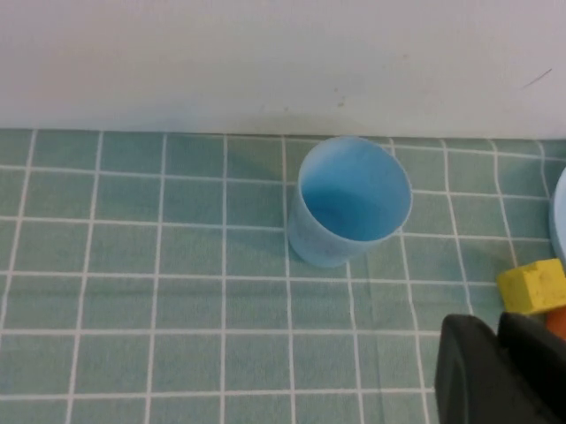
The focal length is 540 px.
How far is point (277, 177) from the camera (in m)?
0.475
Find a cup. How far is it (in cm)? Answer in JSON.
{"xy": [353, 199], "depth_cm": 44.4}
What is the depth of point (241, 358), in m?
0.399
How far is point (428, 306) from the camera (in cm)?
44.7
